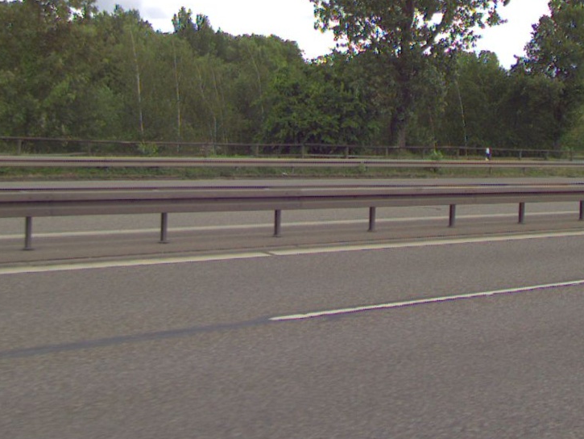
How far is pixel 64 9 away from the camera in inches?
1257

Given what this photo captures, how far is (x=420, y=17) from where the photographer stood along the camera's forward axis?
47858 mm

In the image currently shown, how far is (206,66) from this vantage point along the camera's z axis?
4394cm

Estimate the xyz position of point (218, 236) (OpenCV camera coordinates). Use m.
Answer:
(-1.06, 0.22, 11.41)

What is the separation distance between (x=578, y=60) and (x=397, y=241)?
46233 mm

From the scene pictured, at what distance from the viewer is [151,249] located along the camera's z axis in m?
9.82

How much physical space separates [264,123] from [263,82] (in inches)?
240

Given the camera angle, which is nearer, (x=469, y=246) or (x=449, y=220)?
(x=469, y=246)

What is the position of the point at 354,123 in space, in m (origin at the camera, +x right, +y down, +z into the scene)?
(3.36, -4.98, 42.94)

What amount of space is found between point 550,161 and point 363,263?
37294 millimetres

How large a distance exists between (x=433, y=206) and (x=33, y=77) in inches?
913

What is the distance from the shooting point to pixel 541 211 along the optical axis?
16.9 m

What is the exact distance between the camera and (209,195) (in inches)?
453

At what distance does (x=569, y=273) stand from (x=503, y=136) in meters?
52.3

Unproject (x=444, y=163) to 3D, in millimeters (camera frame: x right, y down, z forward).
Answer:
(7091, -2550, 37565)

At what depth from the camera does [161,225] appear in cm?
1147

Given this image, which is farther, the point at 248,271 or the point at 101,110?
the point at 101,110

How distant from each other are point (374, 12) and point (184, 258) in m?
34.3

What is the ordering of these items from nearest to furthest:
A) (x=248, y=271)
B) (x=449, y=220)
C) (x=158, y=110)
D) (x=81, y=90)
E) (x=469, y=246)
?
(x=248, y=271) → (x=469, y=246) → (x=449, y=220) → (x=81, y=90) → (x=158, y=110)

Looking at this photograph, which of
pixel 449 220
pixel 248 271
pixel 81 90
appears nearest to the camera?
pixel 248 271

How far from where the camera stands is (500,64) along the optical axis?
59601 mm

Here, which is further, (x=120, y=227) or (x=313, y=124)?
(x=313, y=124)

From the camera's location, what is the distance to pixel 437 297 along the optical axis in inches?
300
